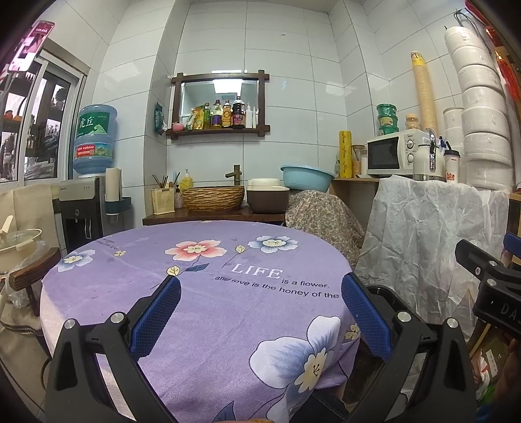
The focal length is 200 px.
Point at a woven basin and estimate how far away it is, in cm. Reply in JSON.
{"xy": [208, 198], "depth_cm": 103.2}
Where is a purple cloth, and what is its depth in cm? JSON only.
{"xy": [261, 318], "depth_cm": 24.4}
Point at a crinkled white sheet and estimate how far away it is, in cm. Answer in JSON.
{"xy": [418, 222], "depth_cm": 62.6}
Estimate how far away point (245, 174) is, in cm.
145.1
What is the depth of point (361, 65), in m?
1.061
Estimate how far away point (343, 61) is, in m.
1.281
